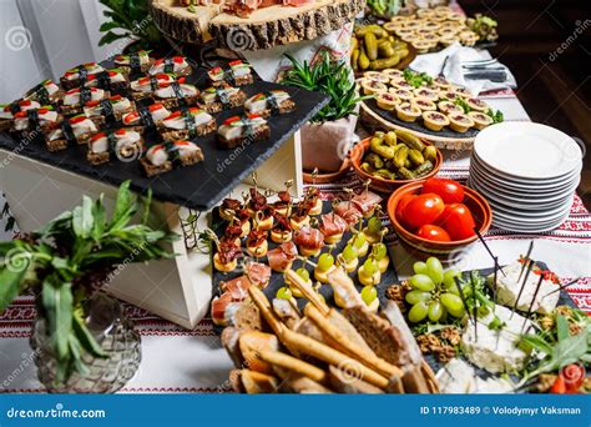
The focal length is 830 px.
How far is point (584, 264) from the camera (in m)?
1.356
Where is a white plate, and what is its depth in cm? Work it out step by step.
Position in the image: (528, 150)
Edges: (474, 142), (581, 157)
Apparent span = sqrt((581 - 474)^2 + (157 - 142)^2) = 108 px
True span ≈ 18.6 cm
Depth = focal length * true span / apparent span = 830 * 18.6 / 108 = 142.9 cm
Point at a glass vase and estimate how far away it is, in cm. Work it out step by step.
Position in the image: (109, 341)
Edges: (39, 380), (134, 330)
Apparent span = sqrt((134 - 39)^2 + (380 - 330)^2) = 107 px
True span ≈ 14.6 cm
Depth = focal length * true span / apparent span = 830 * 14.6 / 107 = 113.3 cm
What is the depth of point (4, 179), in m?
1.320
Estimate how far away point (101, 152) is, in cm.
122.4
